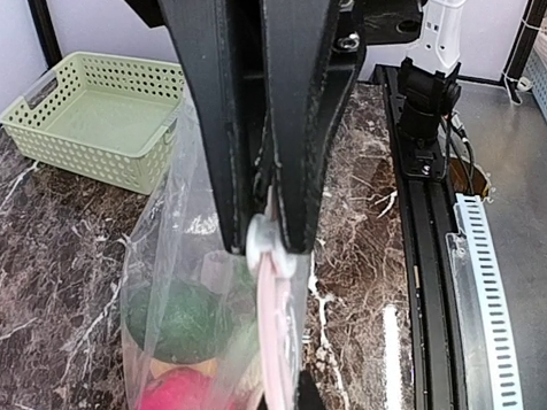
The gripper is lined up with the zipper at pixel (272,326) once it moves 0.4 cm to the left and 2.5 cm up.
